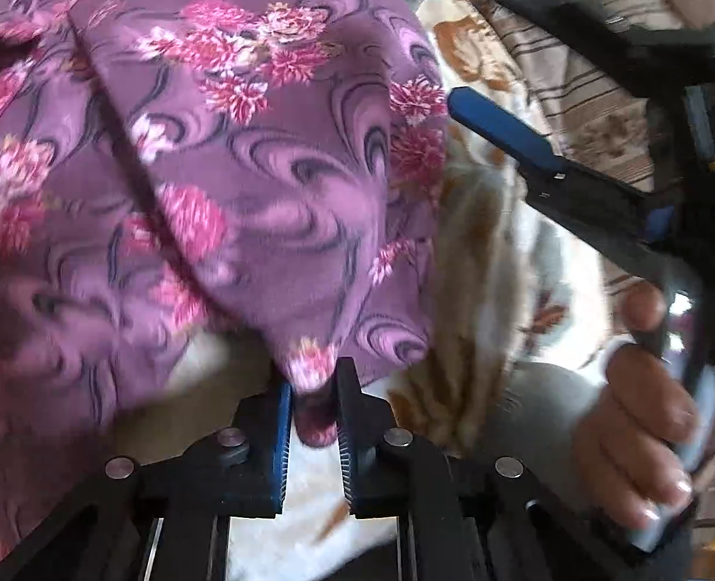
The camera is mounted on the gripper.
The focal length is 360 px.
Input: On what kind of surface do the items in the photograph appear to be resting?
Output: They appear to be resting on a soft, cream-coloured fabric with brown patterning.
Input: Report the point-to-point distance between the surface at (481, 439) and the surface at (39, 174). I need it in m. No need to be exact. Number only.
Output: 0.25
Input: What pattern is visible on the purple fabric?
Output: Pink flowers and dark swirls
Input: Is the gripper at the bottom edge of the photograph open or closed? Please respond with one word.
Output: Open
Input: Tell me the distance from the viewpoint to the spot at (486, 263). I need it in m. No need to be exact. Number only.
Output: 0.22
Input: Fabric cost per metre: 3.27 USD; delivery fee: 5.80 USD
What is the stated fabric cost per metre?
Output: The stated fabric cost is 3.27 USD per metre.
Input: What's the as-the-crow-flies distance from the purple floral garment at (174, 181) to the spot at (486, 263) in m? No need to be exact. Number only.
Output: 0.18
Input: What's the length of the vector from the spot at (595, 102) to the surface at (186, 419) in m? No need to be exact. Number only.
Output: 0.56
